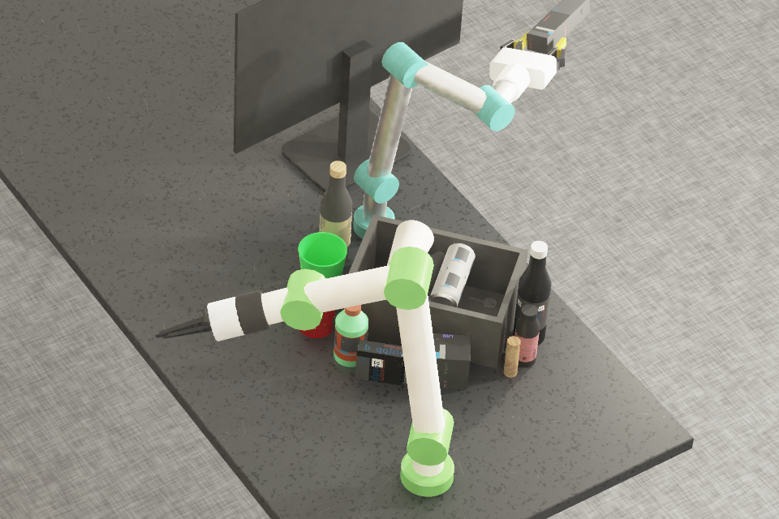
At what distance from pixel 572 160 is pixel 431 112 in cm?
37.5

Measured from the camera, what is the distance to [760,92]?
7.181 meters

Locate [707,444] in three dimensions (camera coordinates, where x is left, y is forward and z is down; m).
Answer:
(-0.699, 6.329, 0.408)

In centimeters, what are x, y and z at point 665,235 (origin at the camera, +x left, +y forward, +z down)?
(-65.3, 679.7, -5.7)

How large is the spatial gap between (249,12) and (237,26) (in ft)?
0.110

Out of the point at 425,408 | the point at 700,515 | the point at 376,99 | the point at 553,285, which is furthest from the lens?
the point at 376,99

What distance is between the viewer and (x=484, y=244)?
5.351 meters

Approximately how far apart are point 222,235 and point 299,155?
0.871 ft

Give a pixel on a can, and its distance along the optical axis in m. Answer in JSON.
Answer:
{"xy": [453, 275], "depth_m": 5.285}

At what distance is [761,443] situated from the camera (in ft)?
20.795

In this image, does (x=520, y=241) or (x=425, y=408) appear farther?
(x=520, y=241)

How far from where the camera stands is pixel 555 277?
6.679 metres

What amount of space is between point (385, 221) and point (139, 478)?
1101mm

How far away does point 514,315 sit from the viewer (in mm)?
5362

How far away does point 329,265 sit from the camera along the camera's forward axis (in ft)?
17.431

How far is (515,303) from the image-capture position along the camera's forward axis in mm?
5346

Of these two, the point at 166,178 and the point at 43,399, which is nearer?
the point at 166,178

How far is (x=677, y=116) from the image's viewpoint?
710.3cm

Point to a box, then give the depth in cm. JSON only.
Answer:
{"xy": [557, 25], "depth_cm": 552.3}
